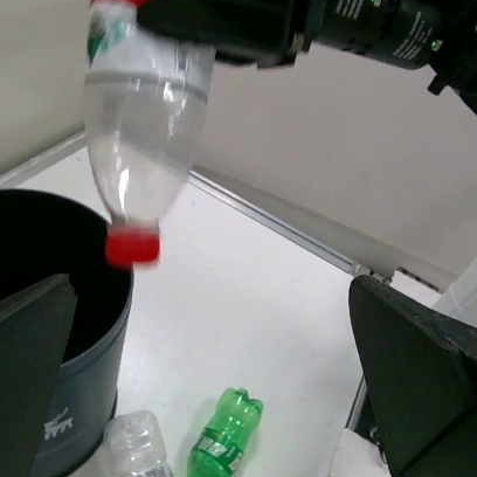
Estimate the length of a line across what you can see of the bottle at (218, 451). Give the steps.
Actual size ≈ 5.8 cm
Opposite edges: (198, 442), (240, 462)
Size in pixels = √((240 - 198)² + (462 - 442)²) = 47 px
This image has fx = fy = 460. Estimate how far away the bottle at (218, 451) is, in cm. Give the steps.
Distance = focal length · actual size / size in pixels = 460 · 5.8 / 47 = 56.8 cm
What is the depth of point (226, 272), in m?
0.830
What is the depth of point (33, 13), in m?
0.748
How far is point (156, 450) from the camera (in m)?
0.522
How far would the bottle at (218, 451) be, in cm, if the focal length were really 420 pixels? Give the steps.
Distance = focal length · actual size / size in pixels = 420 · 5.8 / 47 = 51.8 cm
